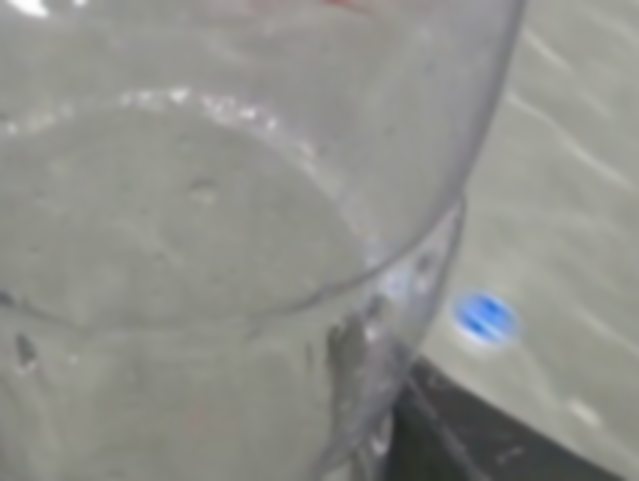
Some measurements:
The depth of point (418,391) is 12.1 centimetres.
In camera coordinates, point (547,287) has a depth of 54.2 centimetres.
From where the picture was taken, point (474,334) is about 52.8 centimetres away.
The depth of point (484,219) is 57.1 centimetres.
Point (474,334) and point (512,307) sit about 2.8 centimetres from each other.
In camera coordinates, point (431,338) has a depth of 52.9 centimetres.
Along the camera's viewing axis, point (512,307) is 53.6 centimetres out.
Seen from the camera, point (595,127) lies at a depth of 60.4 centimetres.
